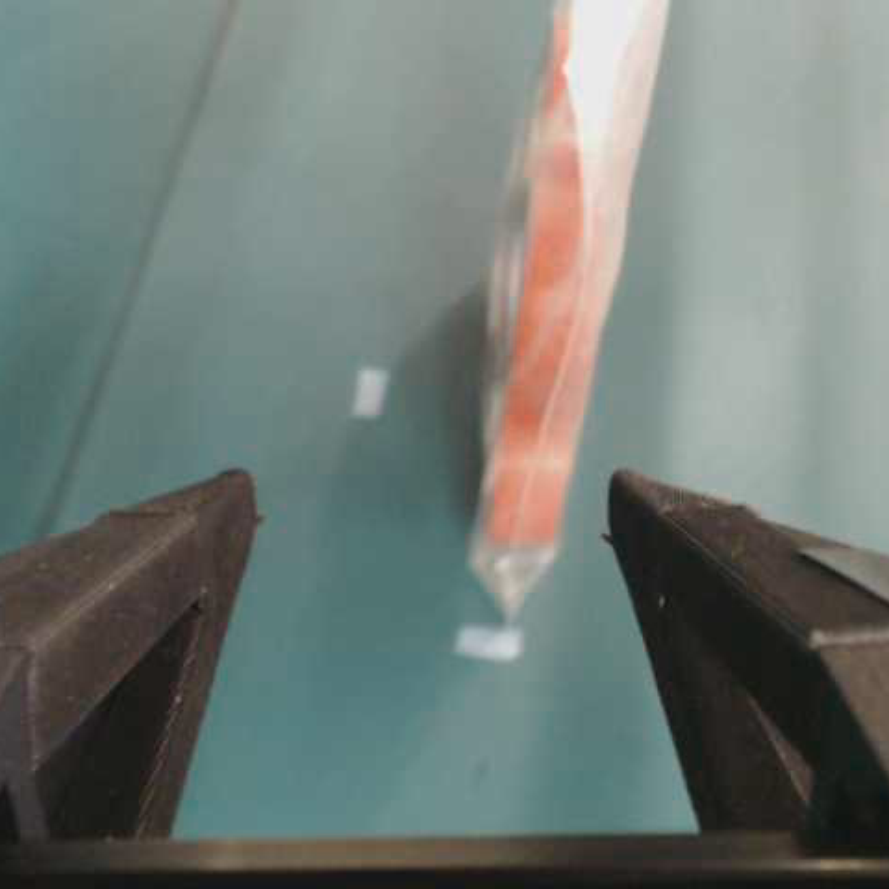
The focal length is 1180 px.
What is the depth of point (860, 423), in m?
0.354
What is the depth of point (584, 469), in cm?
33.5
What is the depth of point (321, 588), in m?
0.308
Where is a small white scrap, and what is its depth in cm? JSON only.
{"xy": [484, 643], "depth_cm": 30.3}
